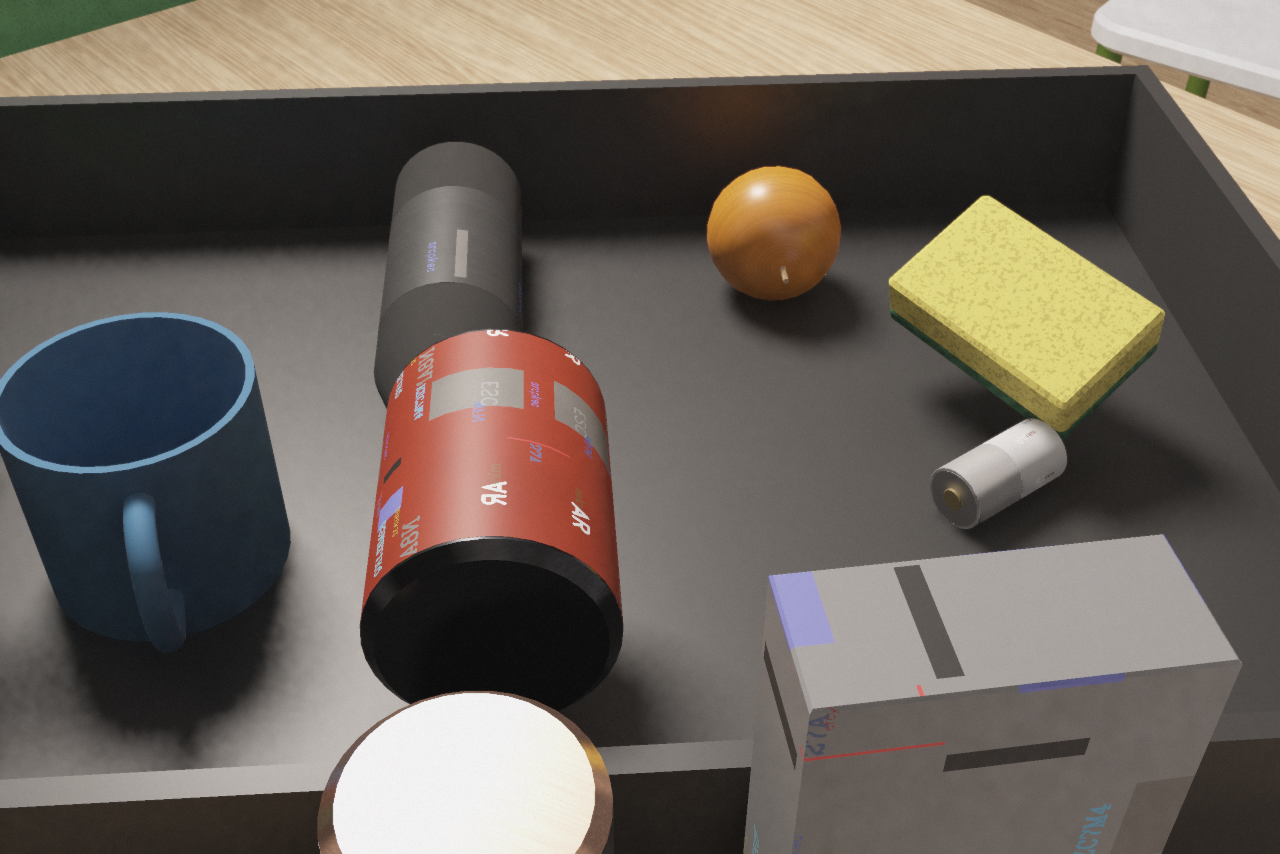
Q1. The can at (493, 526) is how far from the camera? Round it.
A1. 38 cm

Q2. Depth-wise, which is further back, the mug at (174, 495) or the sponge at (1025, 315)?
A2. the sponge

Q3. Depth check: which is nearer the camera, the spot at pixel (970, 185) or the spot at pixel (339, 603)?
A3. the spot at pixel (339, 603)

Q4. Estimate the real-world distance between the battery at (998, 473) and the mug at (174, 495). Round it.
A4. 30 cm

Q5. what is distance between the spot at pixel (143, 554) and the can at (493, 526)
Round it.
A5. 13 cm

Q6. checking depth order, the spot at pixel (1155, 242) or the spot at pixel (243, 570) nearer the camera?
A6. the spot at pixel (243, 570)

